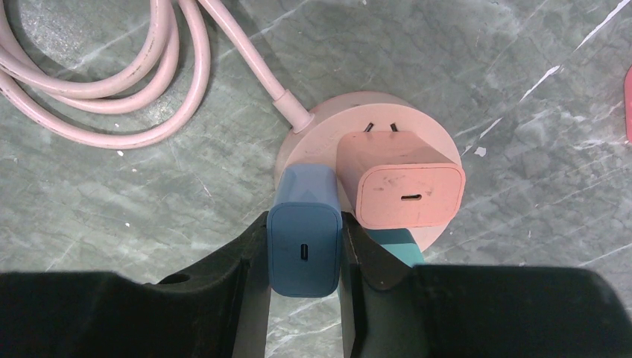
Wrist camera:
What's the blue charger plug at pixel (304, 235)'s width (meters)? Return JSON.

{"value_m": 0.027}

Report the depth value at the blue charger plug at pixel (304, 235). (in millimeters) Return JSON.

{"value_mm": 118}

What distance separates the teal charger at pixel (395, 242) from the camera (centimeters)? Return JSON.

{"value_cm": 14.1}

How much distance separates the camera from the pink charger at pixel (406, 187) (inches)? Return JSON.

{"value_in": 4.9}

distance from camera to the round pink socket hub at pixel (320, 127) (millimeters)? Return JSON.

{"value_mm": 151}

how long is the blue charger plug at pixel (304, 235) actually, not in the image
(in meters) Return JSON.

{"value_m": 0.056}

